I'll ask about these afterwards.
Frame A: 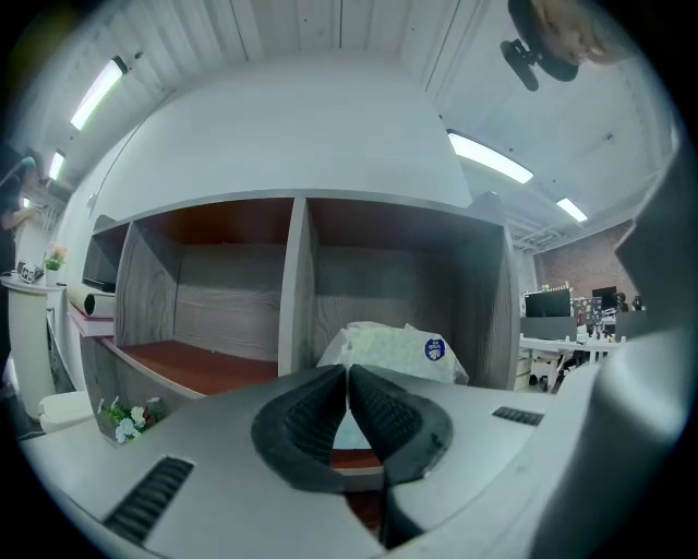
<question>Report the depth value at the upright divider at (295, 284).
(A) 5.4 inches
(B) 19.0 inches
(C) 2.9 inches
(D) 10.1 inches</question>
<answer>(A)</answer>
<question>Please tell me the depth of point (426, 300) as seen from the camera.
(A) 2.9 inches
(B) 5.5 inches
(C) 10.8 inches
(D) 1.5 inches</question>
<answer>(C)</answer>
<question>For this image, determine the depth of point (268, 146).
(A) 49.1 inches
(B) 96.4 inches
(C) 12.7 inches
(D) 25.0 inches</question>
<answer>(C)</answer>
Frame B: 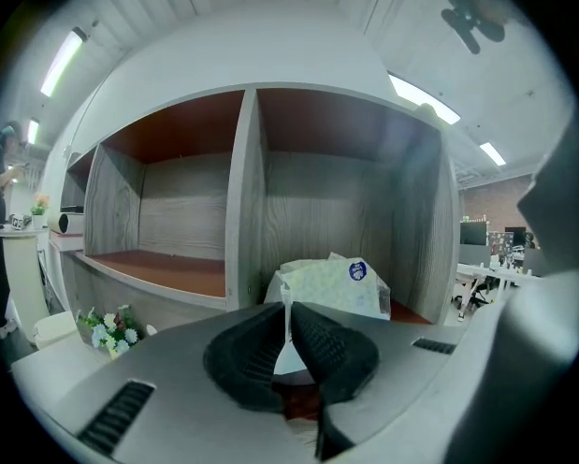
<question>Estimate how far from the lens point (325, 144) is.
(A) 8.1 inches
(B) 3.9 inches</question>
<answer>(A)</answer>
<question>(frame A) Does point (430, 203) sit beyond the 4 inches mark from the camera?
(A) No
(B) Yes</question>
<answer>(B)</answer>
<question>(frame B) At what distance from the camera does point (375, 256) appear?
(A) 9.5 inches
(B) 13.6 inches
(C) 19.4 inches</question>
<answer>(A)</answer>
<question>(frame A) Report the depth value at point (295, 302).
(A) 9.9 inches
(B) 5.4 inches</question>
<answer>(B)</answer>
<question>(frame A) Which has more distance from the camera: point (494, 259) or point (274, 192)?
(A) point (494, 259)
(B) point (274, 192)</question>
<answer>(A)</answer>
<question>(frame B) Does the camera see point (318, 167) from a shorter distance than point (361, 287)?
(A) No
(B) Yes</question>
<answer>(A)</answer>
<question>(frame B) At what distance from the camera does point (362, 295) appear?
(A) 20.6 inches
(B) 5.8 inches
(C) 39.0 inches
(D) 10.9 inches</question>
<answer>(B)</answer>
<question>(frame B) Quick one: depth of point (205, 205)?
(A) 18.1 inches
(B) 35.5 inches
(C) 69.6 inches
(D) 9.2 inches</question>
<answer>(D)</answer>
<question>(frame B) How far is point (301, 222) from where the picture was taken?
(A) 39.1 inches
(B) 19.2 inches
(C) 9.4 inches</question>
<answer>(C)</answer>
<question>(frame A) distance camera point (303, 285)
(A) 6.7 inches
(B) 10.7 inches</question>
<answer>(A)</answer>
